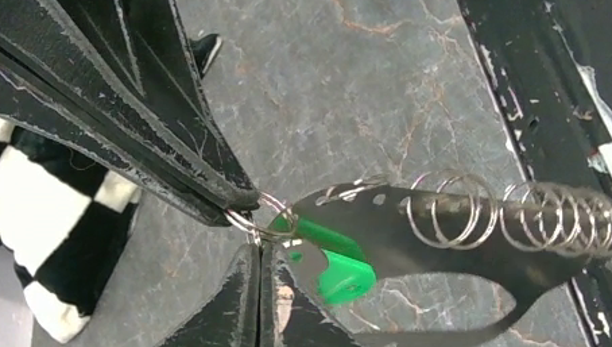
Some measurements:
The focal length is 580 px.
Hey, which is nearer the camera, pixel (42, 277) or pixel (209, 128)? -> Pixel (209, 128), it seems.
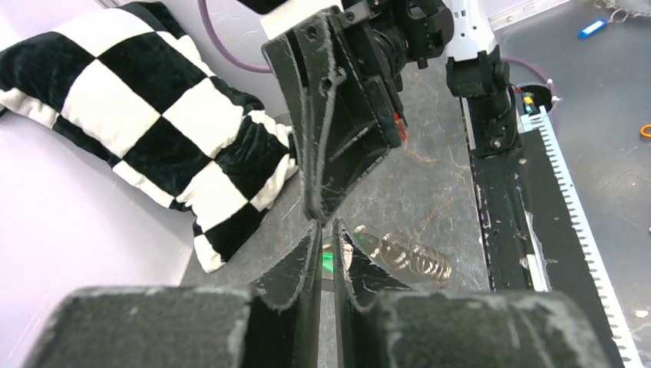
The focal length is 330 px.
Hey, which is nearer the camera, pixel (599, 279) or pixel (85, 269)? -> Pixel (599, 279), it seems.
